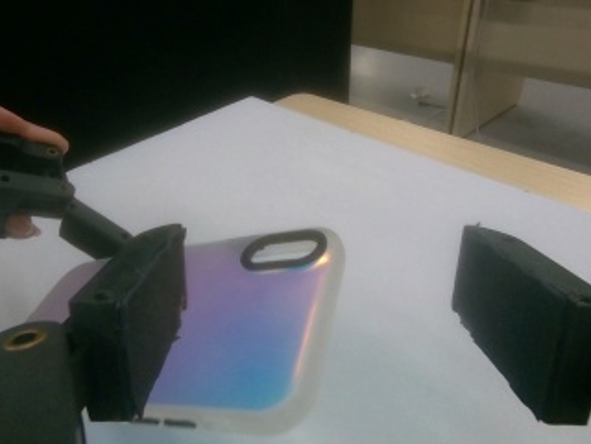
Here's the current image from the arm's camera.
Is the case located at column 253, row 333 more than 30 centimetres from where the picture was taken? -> No
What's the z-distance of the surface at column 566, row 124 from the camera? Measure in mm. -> 1816
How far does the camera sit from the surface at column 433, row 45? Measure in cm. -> 162.9
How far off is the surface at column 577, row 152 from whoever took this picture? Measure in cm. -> 162.6
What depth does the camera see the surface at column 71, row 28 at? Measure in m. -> 0.870
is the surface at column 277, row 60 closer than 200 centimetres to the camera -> Yes
